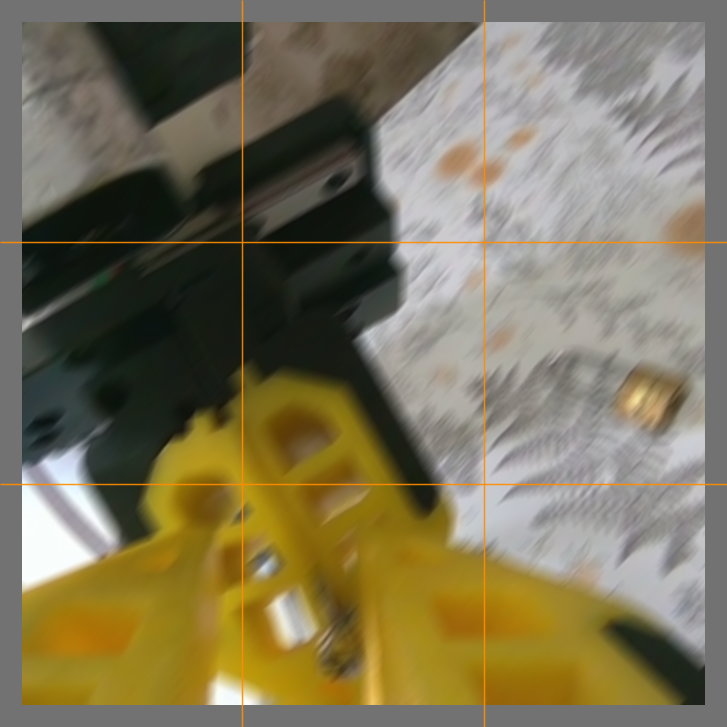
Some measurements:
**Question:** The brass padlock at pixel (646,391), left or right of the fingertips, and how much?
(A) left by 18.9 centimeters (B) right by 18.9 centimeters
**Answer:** B

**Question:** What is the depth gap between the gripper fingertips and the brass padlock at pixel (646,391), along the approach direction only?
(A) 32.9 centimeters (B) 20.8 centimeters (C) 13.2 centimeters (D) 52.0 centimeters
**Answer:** B

